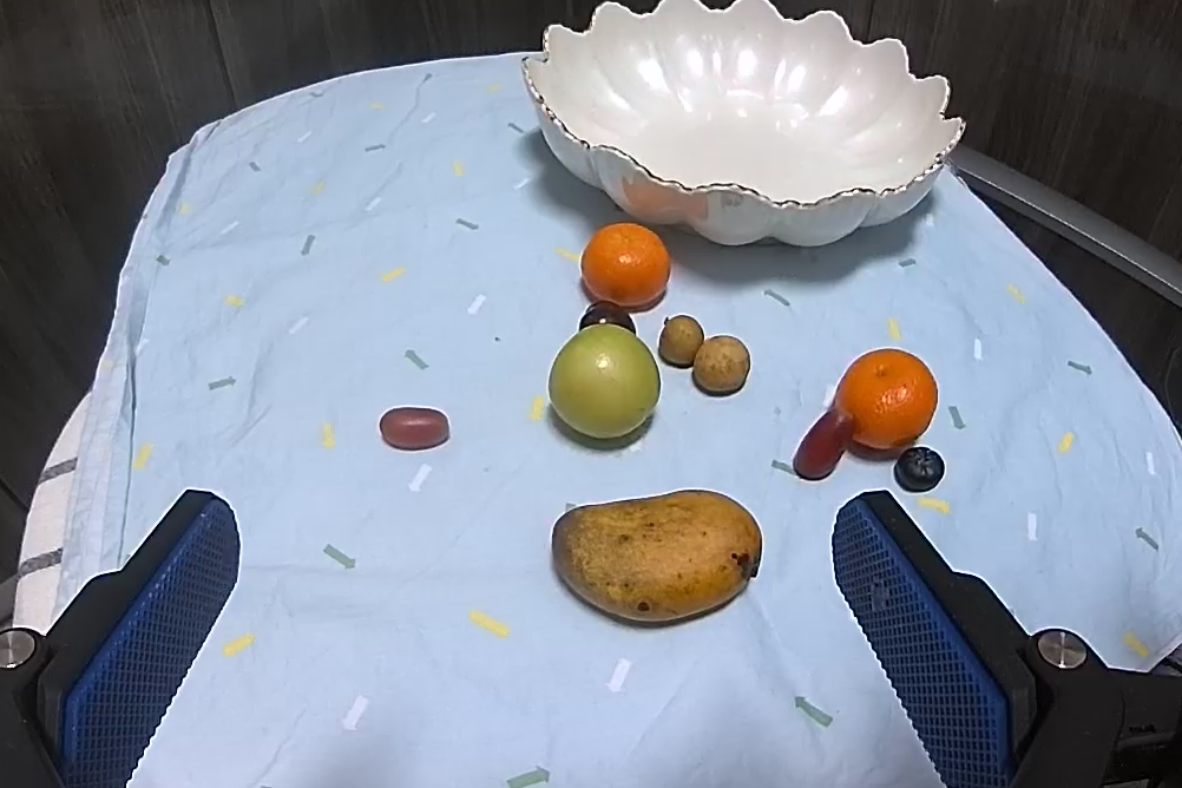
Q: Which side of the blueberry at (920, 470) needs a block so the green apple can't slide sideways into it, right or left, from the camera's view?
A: left
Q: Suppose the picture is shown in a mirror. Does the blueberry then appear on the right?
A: no
